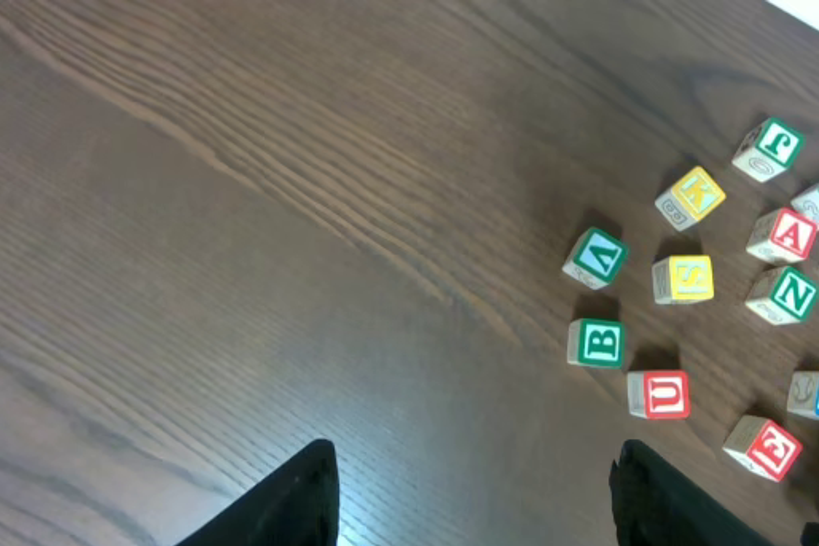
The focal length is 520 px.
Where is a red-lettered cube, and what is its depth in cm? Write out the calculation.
Pixel: (657, 387)
Opposite edges: (628, 395), (687, 395)
Span in pixels = 687 - 628 = 59 px
True span ≈ 3.8 cm
Depth = focal length * true span / span in pixels = 520 * 3.8 / 59 = 33.5 cm
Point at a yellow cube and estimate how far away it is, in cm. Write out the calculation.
Pixel: (682, 273)
Opposite edges: (653, 281), (712, 278)
Span in pixels = sqrt((712 - 653)^2 + (281 - 278)^2) = 59 px
True span ≈ 3.9 cm
Depth = focal length * true span / span in pixels = 520 * 3.9 / 59 = 34.4 cm
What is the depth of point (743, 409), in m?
0.373
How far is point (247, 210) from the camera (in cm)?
37.2
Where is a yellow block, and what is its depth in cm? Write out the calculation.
Pixel: (700, 196)
Opposite edges: (684, 177), (712, 210)
Span in pixels = sqrt((712 - 684)^2 + (210 - 177)^2) = 43 px
True span ≈ 3.0 cm
Depth = focal length * true span / span in pixels = 520 * 3.0 / 43 = 36.3 cm
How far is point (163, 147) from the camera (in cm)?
37.5
